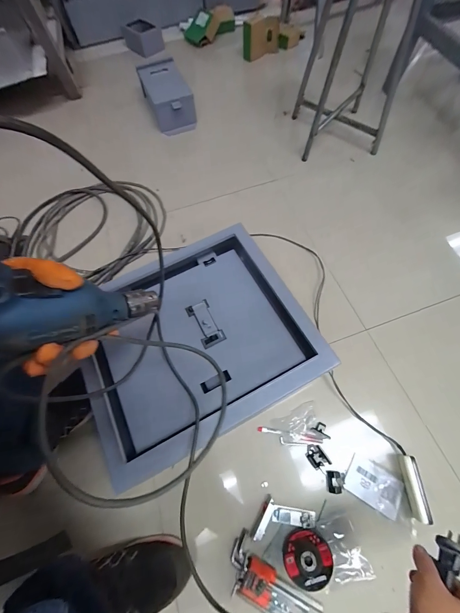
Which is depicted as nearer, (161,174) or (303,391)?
(303,391)

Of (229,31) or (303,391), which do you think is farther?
(229,31)

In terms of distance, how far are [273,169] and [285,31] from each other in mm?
1022

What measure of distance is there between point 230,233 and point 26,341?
0.47 meters

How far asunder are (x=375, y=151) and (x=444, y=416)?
90.2 centimetres

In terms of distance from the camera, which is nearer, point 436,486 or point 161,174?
point 436,486

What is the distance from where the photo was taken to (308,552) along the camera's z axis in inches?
19.88

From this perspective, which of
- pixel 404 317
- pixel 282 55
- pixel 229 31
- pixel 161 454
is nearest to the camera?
pixel 161 454

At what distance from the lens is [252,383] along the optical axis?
1.727ft

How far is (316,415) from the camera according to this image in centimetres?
59.8

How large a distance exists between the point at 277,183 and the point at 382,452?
0.86 meters

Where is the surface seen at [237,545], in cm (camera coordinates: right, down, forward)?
(1.4, 45.9, 51.6)

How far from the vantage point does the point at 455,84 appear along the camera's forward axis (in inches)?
50.79

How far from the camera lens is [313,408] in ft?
1.99

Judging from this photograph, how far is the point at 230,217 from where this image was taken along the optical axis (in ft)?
3.08

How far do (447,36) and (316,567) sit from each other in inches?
72.64

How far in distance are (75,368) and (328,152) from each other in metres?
1.09

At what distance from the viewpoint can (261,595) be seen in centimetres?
48.4

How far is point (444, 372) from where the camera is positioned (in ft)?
2.05

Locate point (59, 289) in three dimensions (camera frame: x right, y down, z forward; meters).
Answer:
(-0.165, -0.017, 0.257)

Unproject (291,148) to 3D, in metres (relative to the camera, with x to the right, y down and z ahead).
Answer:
(0.236, -0.605, 1.004)

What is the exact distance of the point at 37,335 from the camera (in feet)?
0.84

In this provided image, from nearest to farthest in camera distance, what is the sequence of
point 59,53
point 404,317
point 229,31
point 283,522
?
1. point 283,522
2. point 404,317
3. point 59,53
4. point 229,31
